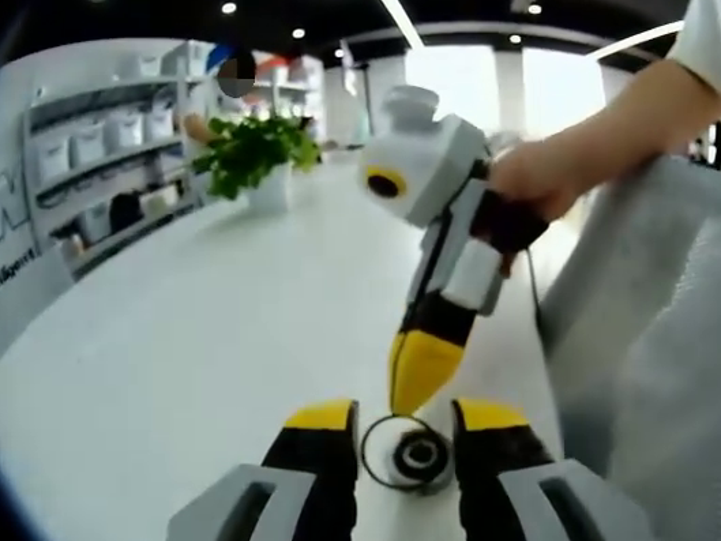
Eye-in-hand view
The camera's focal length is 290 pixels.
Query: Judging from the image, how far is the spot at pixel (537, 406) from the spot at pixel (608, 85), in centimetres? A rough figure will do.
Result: Best guess: 602 centimetres.
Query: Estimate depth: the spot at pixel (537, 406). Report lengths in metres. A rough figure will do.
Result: The camera is 0.16 metres from the spot at pixel (537, 406).
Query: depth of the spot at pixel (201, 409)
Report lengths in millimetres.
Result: 206 millimetres, roughly.
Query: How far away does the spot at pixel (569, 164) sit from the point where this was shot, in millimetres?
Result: Close to 152 millimetres.
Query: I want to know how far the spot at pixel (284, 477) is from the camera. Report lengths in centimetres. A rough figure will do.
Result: Looks like 6 centimetres.
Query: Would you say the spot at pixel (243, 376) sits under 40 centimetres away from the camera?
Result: Yes
